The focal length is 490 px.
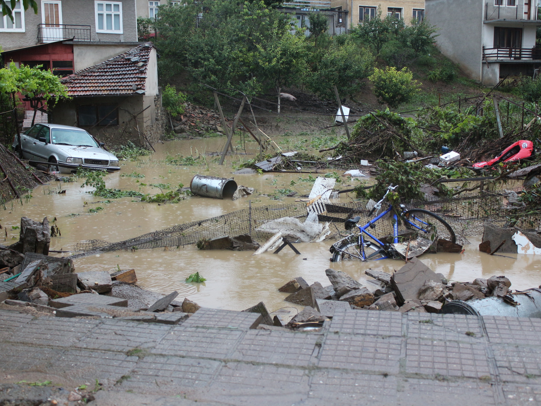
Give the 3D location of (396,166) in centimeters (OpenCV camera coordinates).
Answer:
(256, -74, 981)

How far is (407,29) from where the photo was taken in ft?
122

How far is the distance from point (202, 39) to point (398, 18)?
782 inches

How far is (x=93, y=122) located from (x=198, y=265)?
657 inches

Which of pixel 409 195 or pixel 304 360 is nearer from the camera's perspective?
pixel 304 360

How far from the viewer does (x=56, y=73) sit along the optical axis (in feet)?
78.1

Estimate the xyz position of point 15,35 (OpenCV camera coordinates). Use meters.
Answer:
(-12.56, -8.24, 24.02)

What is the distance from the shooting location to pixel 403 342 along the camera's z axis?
340 centimetres

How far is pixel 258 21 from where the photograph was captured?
31.2m

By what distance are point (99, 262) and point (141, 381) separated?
4617 millimetres

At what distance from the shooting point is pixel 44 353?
11.1 ft

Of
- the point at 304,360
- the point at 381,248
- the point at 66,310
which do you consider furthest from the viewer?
the point at 381,248

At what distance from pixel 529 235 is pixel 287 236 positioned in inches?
152

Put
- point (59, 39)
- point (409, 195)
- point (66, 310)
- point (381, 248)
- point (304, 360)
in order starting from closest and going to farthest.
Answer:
point (304, 360)
point (66, 310)
point (381, 248)
point (409, 195)
point (59, 39)

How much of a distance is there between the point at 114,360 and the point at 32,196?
9.95m

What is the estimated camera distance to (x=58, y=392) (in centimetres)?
292

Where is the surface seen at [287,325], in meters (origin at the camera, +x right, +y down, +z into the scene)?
(0.15, 1.03, 4.08)

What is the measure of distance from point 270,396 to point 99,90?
2032cm

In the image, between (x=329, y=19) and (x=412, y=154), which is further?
(x=329, y=19)

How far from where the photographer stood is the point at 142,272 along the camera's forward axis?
691 cm

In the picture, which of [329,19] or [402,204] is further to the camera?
[329,19]

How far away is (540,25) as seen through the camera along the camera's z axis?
38.1 meters

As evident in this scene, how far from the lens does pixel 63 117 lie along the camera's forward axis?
71.5 feet
